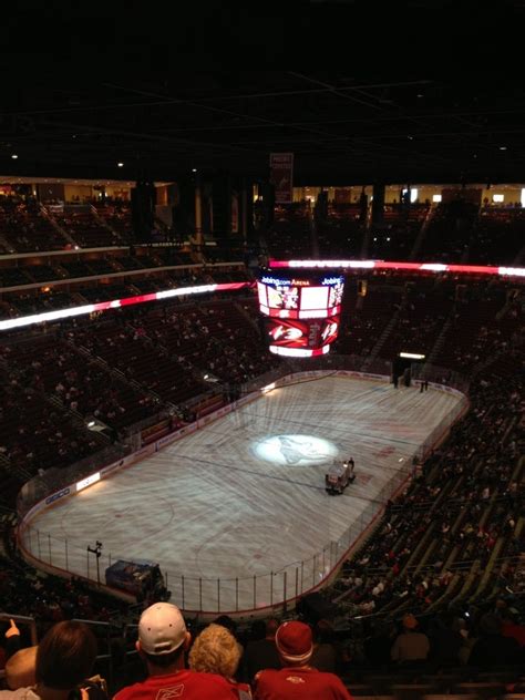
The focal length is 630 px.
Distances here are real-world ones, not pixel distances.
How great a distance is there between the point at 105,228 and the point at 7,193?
7256mm

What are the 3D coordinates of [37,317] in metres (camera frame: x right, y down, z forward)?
(-12.95, -1.88, 36.03)

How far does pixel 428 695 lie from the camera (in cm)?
385

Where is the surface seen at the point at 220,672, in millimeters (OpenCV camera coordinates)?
(-199, 1546, 3004)

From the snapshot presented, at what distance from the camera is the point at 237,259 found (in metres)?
48.0

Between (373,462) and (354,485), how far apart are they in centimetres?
288

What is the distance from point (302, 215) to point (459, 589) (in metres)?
50.2

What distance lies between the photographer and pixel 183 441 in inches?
1289

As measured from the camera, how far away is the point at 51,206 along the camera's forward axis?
45.9 metres

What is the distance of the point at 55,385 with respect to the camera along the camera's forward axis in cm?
3316

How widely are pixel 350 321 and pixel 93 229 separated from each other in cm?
2169

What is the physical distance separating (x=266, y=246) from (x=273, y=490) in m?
10.7

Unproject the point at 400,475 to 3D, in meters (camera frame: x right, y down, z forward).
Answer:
(6.02, 5.49, 27.39)

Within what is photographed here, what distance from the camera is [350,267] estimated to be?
5797cm

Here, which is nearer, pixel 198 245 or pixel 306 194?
pixel 198 245

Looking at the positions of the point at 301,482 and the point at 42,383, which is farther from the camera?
the point at 42,383

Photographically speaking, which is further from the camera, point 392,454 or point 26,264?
point 26,264

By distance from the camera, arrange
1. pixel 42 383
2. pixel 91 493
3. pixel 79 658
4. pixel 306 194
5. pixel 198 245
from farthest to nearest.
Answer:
pixel 306 194 → pixel 42 383 → pixel 91 493 → pixel 198 245 → pixel 79 658

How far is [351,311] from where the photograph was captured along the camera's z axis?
53812mm

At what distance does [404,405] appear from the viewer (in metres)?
38.5

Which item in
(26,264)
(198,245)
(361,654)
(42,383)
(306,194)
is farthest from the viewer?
(306,194)

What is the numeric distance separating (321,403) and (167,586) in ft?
71.1

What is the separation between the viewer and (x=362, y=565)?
63.6 ft
